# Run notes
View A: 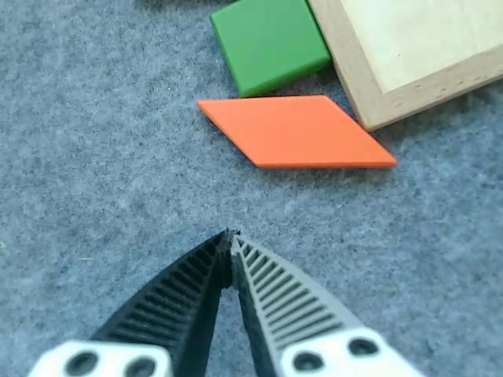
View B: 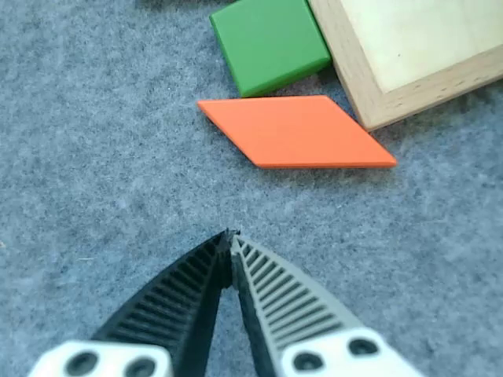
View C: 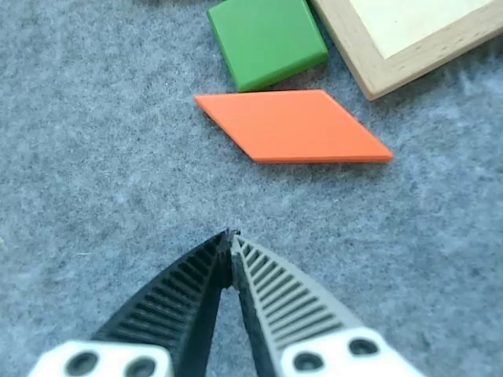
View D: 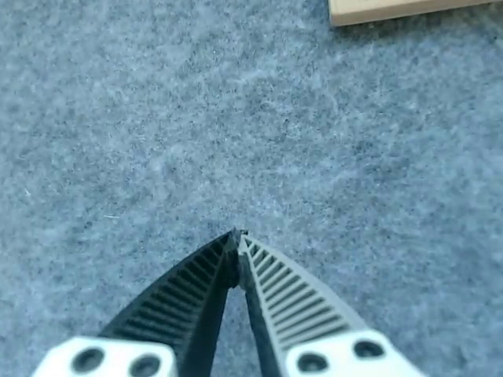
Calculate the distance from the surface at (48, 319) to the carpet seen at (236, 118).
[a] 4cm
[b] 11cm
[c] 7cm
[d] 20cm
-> b
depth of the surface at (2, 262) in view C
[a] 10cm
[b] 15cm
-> b
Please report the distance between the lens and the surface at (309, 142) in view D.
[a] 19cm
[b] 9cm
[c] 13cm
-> c
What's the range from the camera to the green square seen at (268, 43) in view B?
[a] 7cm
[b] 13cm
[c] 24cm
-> b
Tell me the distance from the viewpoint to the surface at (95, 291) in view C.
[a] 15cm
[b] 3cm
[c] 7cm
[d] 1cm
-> a
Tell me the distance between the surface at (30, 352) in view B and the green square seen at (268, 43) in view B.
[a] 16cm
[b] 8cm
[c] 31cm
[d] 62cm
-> a
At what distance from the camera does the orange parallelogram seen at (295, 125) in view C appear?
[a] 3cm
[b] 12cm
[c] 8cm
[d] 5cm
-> b
